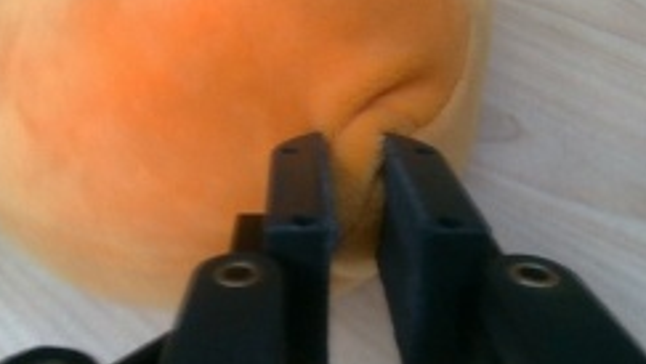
In camera coordinates, the round orange plush toy located at column 198, row 51 has a depth of 10.7 cm.
Looking at the spot at column 604, row 155 and the spot at column 447, row 120, the one further back is the spot at column 604, row 155.
When the spot at column 559, row 197 and the spot at column 11, row 46 are compared by distance to the camera, the closer is the spot at column 11, row 46.
Between the spot at column 429, row 288 and the spot at column 152, row 184, the nearer to the camera turns out to be the spot at column 429, row 288.
The estimated distance from the spot at column 354, row 187 to the round orange plush toy located at column 198, row 51 is 3.9 cm.
Measured from the camera, the spot at column 354, row 187 is 10.8 cm away.
